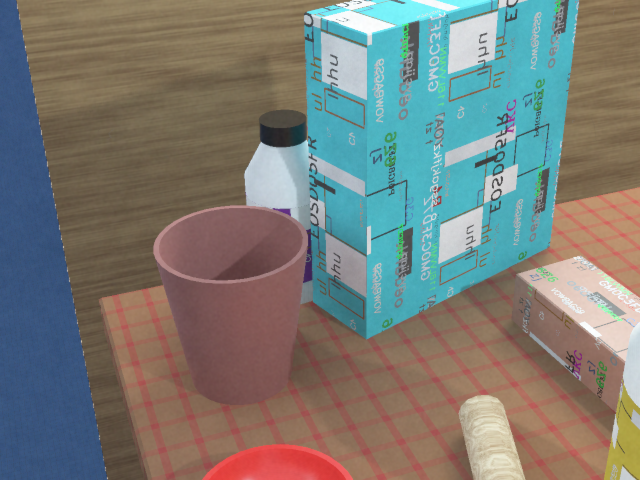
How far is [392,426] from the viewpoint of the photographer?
50.8 cm

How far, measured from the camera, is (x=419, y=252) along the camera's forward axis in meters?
0.576

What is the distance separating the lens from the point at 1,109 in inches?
113.84

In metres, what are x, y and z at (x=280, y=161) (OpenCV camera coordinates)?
(-0.025, -0.049, 0.570)

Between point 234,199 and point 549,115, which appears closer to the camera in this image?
point 549,115

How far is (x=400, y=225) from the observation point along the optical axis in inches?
21.84

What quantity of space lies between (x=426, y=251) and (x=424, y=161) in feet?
0.212

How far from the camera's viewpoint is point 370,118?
50.3cm

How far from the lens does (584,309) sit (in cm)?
53.8

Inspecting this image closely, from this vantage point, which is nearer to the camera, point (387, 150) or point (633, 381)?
point (633, 381)

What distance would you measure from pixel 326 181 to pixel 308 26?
9.4cm

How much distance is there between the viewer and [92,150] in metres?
0.915

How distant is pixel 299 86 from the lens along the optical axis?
0.960m

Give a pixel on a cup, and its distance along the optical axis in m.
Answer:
[239,314], 0.484 m

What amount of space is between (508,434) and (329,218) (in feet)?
0.571

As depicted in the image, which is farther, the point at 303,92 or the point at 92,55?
the point at 303,92

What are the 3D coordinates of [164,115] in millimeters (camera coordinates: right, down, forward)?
(-157, -126, 924)

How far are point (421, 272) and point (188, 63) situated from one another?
423 mm
